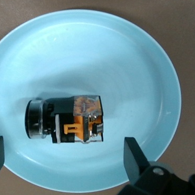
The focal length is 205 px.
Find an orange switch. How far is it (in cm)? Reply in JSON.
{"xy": [66, 120], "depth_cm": 16.8}
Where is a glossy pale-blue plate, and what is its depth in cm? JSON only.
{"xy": [154, 68], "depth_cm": 18.1}
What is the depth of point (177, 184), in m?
0.101
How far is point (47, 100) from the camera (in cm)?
19.3
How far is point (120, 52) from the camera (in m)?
0.179
